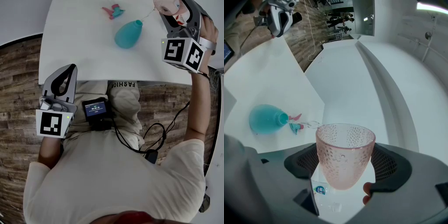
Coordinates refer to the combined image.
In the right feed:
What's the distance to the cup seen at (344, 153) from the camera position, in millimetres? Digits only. 59
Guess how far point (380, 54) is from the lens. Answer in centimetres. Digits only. 82.1
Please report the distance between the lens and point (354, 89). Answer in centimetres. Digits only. 74.4
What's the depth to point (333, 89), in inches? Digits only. 32.1
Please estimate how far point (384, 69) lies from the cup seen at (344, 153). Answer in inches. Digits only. 39.2
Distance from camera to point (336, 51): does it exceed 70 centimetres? yep
